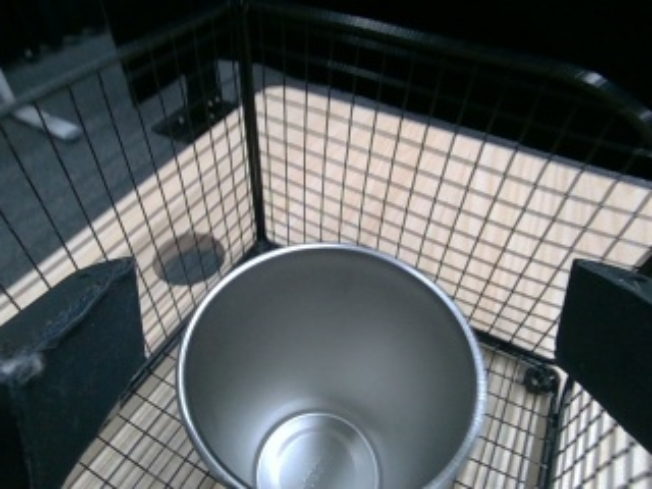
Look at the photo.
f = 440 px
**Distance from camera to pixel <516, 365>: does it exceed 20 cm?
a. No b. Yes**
b. Yes

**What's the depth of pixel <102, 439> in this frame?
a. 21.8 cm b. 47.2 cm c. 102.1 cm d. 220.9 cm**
a. 21.8 cm

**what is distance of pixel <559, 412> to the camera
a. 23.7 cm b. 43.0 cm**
a. 23.7 cm

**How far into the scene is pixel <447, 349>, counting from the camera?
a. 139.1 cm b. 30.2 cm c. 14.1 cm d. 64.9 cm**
c. 14.1 cm

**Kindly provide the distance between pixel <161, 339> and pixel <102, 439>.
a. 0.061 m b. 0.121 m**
a. 0.061 m

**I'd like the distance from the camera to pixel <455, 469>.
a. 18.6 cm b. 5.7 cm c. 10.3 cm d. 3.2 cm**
c. 10.3 cm

